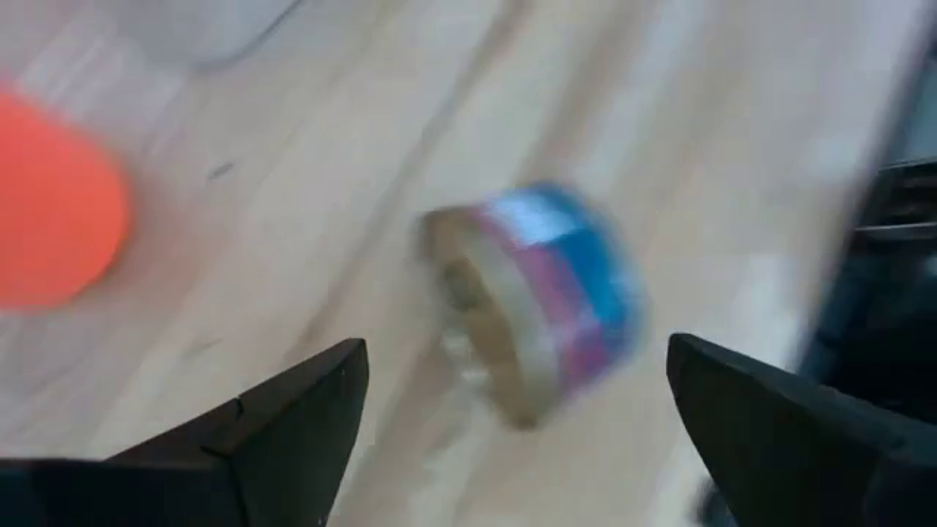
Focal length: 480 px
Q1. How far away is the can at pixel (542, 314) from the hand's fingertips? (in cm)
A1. Approximately 2.9cm.

